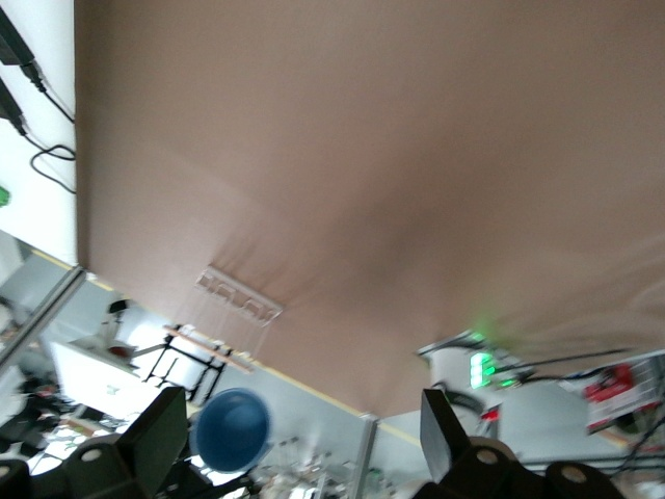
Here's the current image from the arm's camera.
Q1. i need the depth for the spot at (248, 205)
A. 580 mm
B. 834 mm
A1. B.

Q2. What's the depth to the spot at (64, 283)?
A. 620 mm
B. 1280 mm
C. 300 mm
A2. B.

Q3. Would you say the spot at (508, 26) or the spot at (282, 120) is farther from the camera?
A. the spot at (508, 26)
B. the spot at (282, 120)
A3. B.

Q4. Please report the distance between the lens and the spot at (30, 329).
A. 634 mm
B. 1178 mm
A4. B.

Q5. The spot at (508, 26) and the spot at (30, 329): distance?
A. 656 mm
B. 1402 mm
A5. B.

Q6. Give me the range from the camera to the spot at (521, 83).
A. 303 mm
B. 494 mm
A6. B.

Q7. I need the actual distance from the spot at (521, 83) to the spot at (282, 120), not the on-screen one.
A. 185 mm
B. 349 mm
A7. B.

